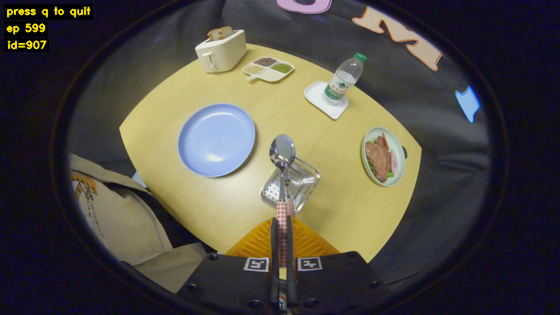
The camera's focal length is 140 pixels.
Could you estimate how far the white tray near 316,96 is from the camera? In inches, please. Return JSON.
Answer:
{"estimate_in": 16.1}
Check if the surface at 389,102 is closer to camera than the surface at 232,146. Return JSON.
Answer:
{"estimate": false}
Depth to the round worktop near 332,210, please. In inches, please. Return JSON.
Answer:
{"estimate_in": 13.6}
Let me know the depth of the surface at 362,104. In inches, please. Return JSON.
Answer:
{"estimate_in": 16.8}
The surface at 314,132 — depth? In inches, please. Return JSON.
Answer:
{"estimate_in": 15.2}
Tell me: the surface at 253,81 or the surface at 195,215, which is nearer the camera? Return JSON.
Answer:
{"estimate": "surface at 195,215"}
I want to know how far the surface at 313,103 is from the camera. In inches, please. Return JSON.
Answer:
{"estimate_in": 15.6}
